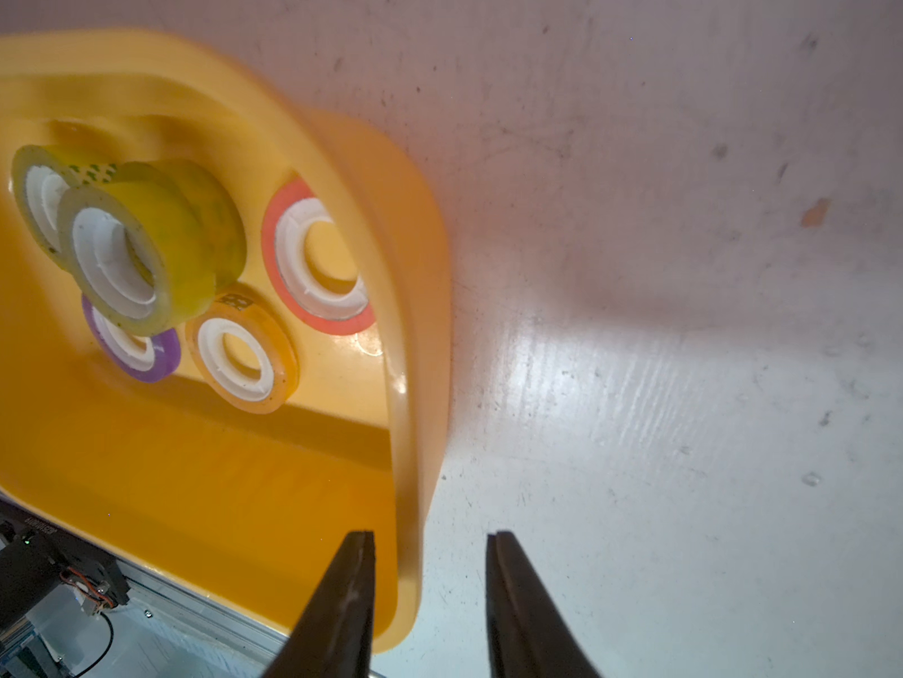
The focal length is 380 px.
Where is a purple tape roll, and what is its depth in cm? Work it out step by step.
Location: (148, 363)
Opposite edges: (91, 330), (179, 363)
Apparent size = sqrt((179 - 91)^2 + (363 - 330)^2) = 94 px
True size ≈ 5.0 cm
Depth = focal length * true size / apparent size = 380 * 5.0 / 94 = 20.2 cm
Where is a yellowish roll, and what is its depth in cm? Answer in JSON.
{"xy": [51, 170], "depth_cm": 14.4}
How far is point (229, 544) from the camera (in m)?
0.161
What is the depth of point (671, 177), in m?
0.098
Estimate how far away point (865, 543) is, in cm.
12.1
